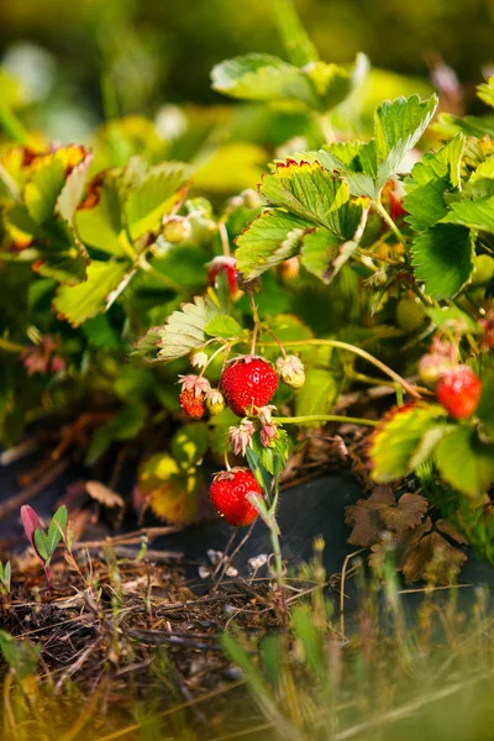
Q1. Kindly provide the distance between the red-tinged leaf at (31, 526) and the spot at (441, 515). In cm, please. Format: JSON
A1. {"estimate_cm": 20.3}

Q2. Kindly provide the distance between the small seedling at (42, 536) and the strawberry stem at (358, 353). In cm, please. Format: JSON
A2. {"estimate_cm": 17.8}

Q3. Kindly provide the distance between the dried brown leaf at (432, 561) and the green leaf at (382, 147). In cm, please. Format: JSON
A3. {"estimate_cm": 19.4}

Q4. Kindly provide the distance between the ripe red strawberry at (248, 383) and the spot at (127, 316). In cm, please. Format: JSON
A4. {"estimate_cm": 19.1}

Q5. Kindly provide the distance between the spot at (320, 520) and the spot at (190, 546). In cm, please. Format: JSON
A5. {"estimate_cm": 9.2}

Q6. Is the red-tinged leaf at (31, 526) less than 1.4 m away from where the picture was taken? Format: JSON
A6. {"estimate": true}

